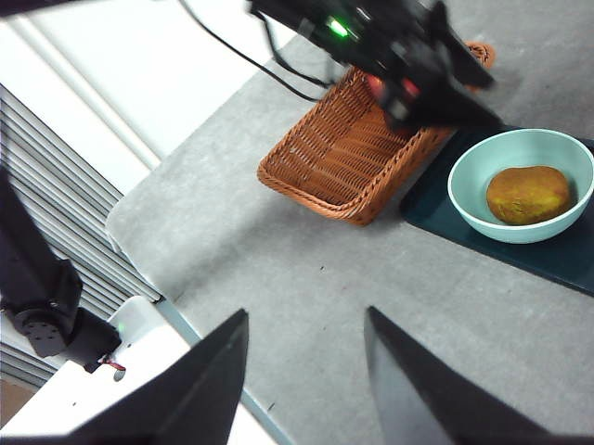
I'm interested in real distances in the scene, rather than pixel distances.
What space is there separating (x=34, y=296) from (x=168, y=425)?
0.460 meters

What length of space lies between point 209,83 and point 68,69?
1.419ft

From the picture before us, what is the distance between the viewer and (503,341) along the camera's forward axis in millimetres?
354

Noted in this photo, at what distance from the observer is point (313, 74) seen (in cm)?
77.1

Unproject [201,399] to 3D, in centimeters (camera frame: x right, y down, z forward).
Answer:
(-2.0, 3.5, 8.2)

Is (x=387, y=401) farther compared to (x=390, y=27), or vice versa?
(x=390, y=27)

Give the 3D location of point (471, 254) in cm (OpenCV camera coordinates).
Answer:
(16.6, 3.3, 41.6)

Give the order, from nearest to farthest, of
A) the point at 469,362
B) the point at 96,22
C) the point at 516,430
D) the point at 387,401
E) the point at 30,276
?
1. the point at 516,430
2. the point at 387,401
3. the point at 469,362
4. the point at 30,276
5. the point at 96,22

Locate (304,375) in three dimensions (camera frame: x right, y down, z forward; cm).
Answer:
(0.0, 15.3, 41.5)

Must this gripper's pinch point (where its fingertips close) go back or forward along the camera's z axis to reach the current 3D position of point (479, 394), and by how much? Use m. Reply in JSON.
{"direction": "back", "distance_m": 0.047}

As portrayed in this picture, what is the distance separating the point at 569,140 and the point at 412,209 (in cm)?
16.3

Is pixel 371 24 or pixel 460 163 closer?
pixel 371 24

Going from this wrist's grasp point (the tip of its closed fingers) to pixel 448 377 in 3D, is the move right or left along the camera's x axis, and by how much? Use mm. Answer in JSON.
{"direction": "right", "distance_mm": 27}

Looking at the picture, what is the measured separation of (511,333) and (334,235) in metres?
0.222

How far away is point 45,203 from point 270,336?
1.078 m

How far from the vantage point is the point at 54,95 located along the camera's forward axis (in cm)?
121.7

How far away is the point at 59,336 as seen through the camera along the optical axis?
481 millimetres

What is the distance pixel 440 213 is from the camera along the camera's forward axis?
18.02 inches

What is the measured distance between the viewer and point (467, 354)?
0.360 meters

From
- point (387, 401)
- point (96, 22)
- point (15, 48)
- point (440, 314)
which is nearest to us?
point (387, 401)

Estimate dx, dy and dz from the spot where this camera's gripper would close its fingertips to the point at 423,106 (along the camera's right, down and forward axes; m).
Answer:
(0.098, -0.126, 0.226)

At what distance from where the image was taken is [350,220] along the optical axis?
0.484 metres

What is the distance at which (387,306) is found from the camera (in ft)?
1.381

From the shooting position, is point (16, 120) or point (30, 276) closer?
point (30, 276)

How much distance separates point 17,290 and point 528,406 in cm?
48.6

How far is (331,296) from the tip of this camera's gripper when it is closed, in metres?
0.339

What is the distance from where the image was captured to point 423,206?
47.4 cm
